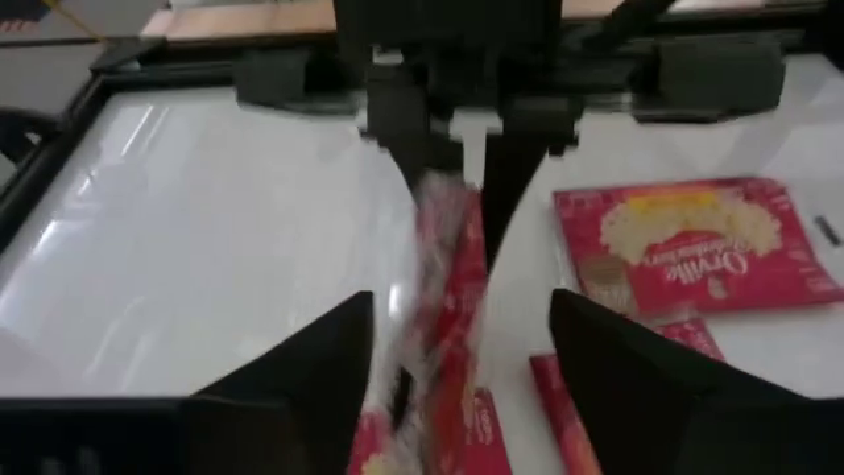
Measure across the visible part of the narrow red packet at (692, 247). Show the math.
Real size ≈ 15.3 cm
Edge pixels: (572, 257), (806, 239)
Size in pixels = √((806 − 572)² + (257 − 239)²) = 235 px
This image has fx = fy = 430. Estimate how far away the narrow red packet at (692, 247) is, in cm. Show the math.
Depth = focal length × real size ÷ size in pixels = 430 × 15.3 ÷ 235 = 28.0 cm
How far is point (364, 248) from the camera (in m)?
0.316
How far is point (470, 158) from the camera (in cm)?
36.0
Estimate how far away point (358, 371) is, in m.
0.089
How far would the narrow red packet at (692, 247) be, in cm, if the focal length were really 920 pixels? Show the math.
Depth = focal length × real size ÷ size in pixels = 920 × 15.3 ÷ 235 = 59.9 cm
